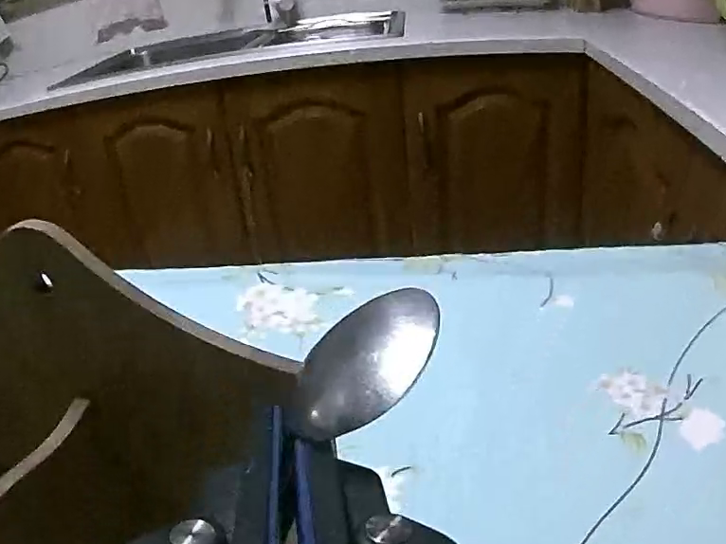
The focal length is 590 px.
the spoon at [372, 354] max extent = 4 centimeters
